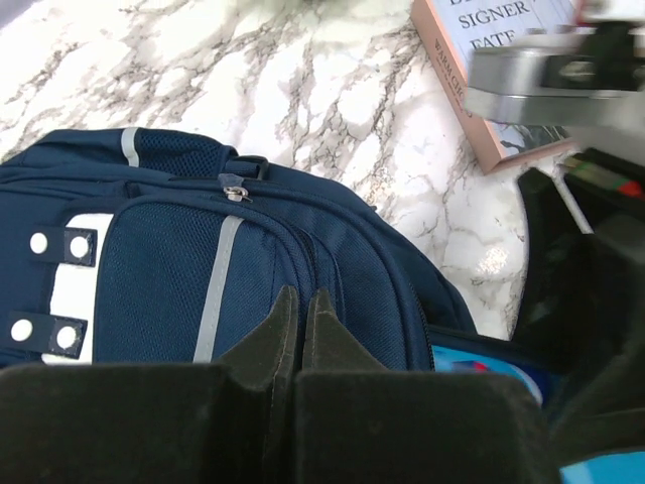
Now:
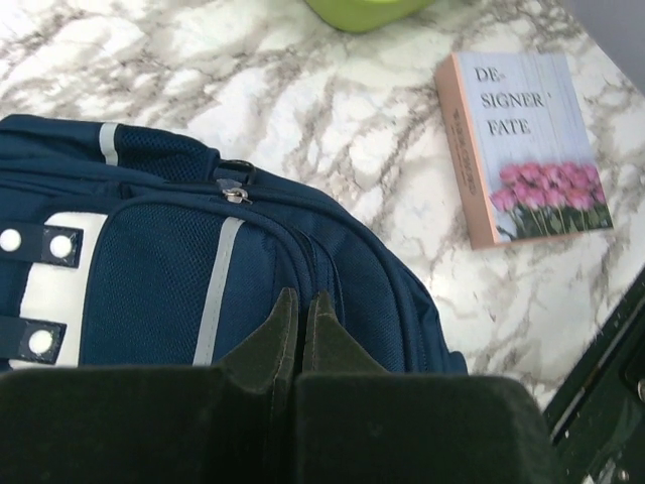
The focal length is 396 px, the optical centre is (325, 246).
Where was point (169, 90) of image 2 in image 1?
[161, 91]
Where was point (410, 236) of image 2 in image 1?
[416, 174]
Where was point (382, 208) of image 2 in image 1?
[381, 153]
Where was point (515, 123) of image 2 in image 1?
[501, 36]
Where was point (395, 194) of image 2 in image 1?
[392, 137]
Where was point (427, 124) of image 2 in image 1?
[412, 64]
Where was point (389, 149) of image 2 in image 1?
[378, 96]
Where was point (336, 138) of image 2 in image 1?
[322, 98]
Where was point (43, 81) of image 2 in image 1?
[54, 109]
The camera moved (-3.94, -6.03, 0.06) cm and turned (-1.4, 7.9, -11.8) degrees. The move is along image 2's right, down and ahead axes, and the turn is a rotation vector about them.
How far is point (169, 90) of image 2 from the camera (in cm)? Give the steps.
Match in image 1: (161, 91)
Lens distortion: small
Corrected for the turn = (161, 91) rotated by (1.4, -7.9, 11.8) degrees = (131, 31)
Disparity in y = 31 - 90 = -59 px
Pixels from centre = 31 - 246 = -215 px
Depth = (focal length × move down - pixels from centre × move ahead) / disparity = (396 × (-6.03) - (-215) × 0.06) / (-59) = (-2387.88 - (-12.9)) / (-59) = -2374.98 / (-59) = 40.3 cm
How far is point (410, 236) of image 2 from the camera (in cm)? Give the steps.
Match in image 1: (416, 174)
Lens distortion: small
Corrected for the turn = (416, 174) rotated by (1.4, -7.9, 11.8) degrees = (374, 180)
Disparity in y = 180 - 236 = -56 px
Pixels from centre = 180 - 246 = -66 px
Depth = (focal length × move down - pixels from centre × move ahead) / disparity = (396 × (-6.03) - (-66) × 0.06) / (-56) = (-2387.88 - (-3.96)) / (-56) = -2383.92 / (-56) = 42.6 cm
